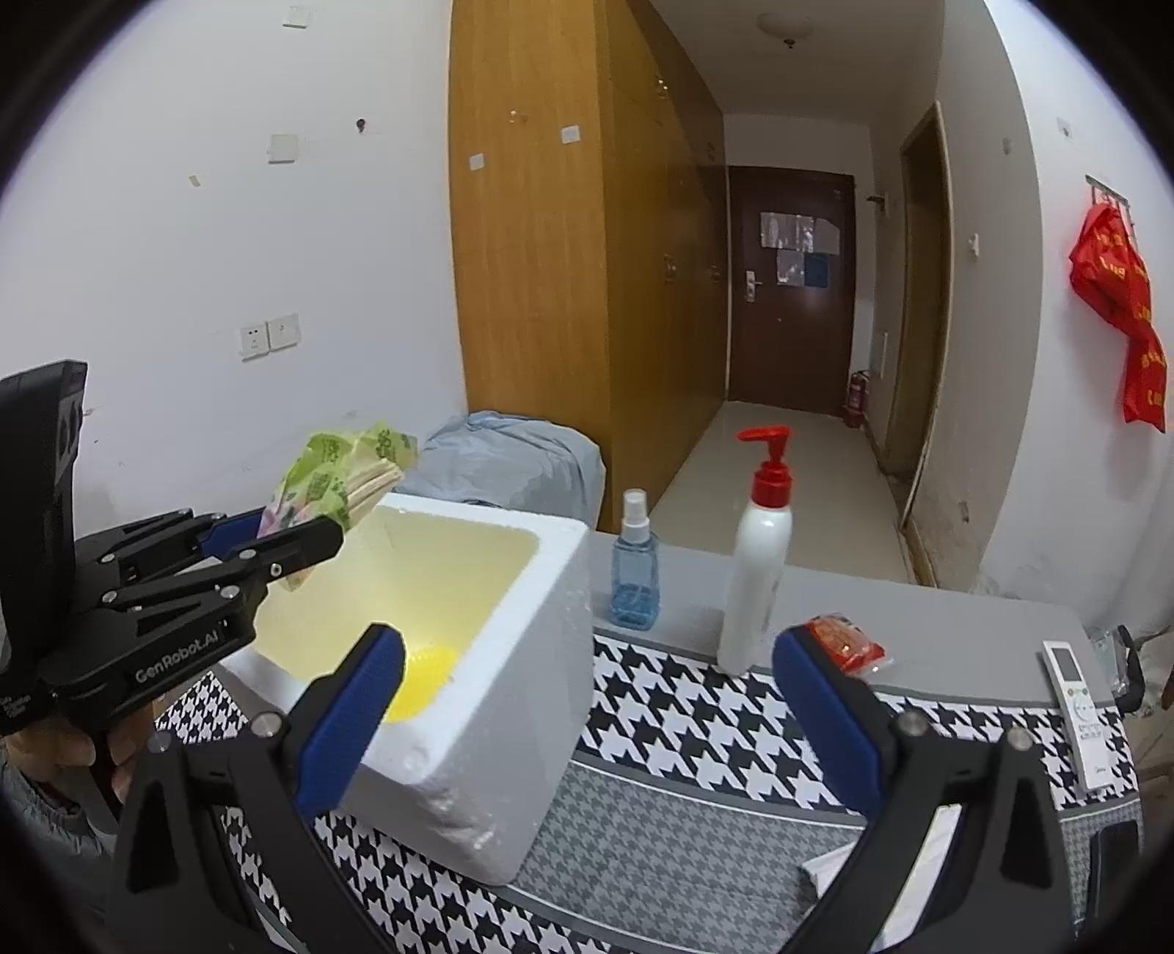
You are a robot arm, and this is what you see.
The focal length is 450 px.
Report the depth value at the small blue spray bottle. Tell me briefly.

Somewhere near 0.378 metres.

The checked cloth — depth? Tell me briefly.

Approximately 0.284 metres.

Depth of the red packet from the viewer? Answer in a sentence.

It's roughly 0.320 metres from the lens.

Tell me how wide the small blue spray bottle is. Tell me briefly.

0.038 metres wide.

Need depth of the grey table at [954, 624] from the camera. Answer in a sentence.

The camera is 0.339 metres from the grey table.

